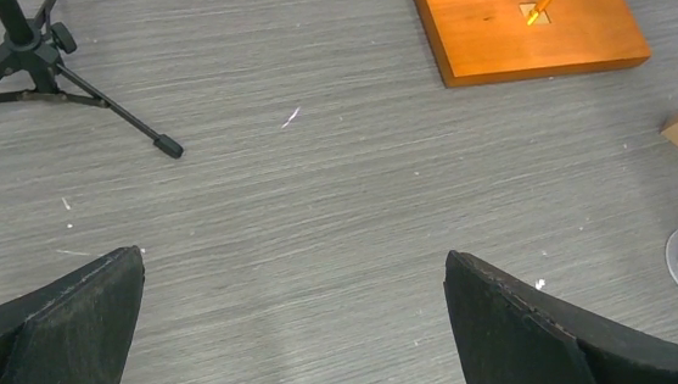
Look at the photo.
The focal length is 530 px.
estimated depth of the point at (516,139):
48 centimeters
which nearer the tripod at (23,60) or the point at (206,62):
The tripod at (23,60)
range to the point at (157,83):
42 centimeters
